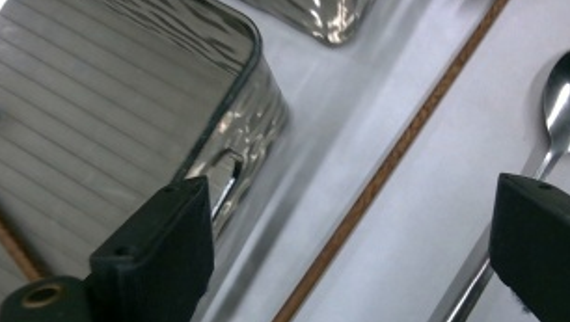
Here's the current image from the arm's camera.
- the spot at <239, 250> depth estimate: 19 centimeters
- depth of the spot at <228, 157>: 14 centimeters
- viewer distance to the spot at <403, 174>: 18 centimeters
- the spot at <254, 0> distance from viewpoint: 19 centimeters
